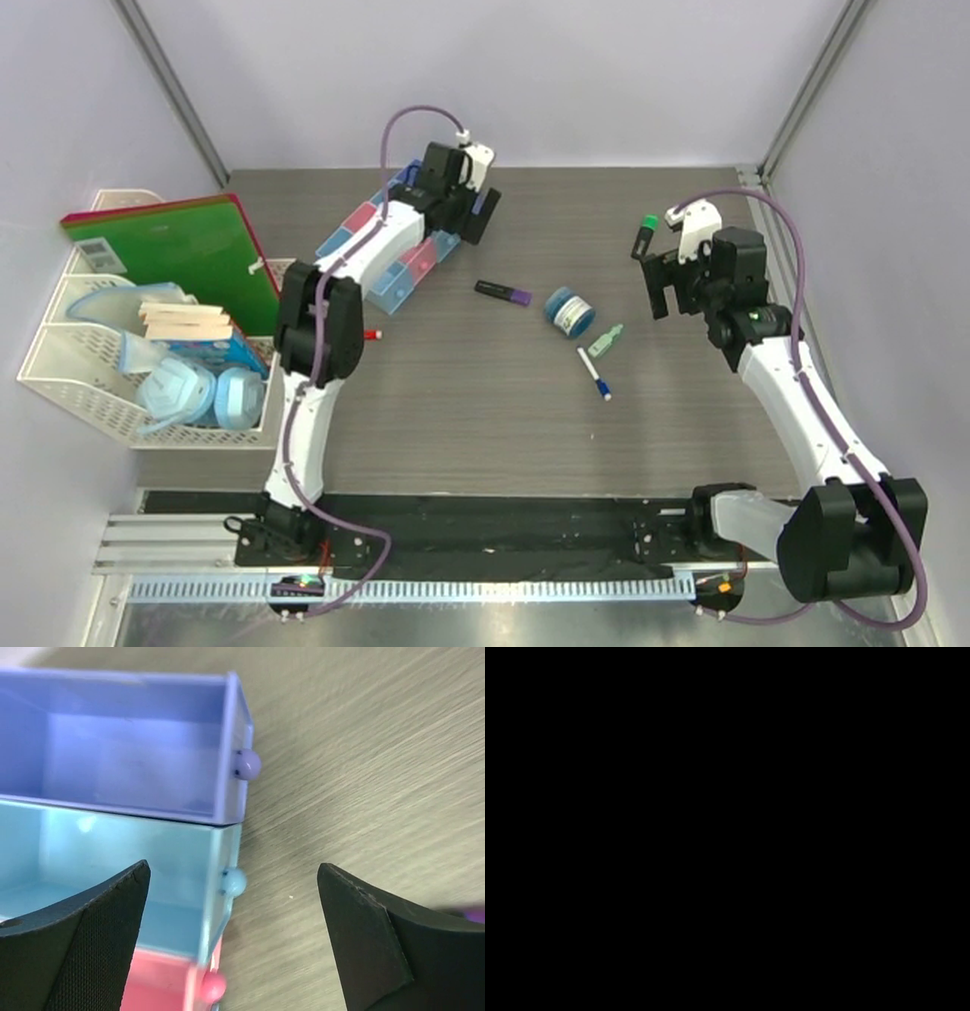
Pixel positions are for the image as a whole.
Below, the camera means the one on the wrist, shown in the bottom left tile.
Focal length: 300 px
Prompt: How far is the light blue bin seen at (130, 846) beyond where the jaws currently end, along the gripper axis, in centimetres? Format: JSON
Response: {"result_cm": 6.7}

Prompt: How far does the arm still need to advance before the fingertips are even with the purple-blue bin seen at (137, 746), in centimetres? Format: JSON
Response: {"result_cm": 12.7}

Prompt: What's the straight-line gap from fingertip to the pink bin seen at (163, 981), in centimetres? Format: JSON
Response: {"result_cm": 15.6}

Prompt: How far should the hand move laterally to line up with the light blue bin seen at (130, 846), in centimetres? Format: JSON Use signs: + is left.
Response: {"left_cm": 8.9}

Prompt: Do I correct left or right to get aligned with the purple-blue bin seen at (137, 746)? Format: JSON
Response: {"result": "left"}

